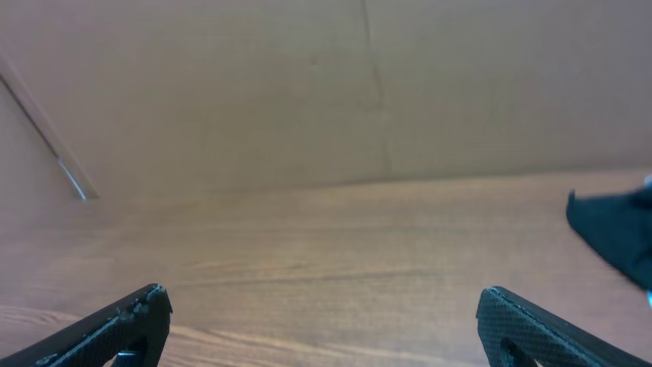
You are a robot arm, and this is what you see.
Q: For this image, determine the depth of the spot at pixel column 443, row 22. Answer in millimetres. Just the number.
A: 499
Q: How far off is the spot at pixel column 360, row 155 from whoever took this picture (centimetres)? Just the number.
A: 64.0
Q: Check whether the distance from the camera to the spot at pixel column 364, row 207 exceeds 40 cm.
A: yes
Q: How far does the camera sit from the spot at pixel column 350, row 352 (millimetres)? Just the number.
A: 321
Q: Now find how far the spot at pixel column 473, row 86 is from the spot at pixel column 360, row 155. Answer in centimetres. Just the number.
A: 22.8
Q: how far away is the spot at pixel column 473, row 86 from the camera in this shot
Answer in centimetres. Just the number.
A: 53.1
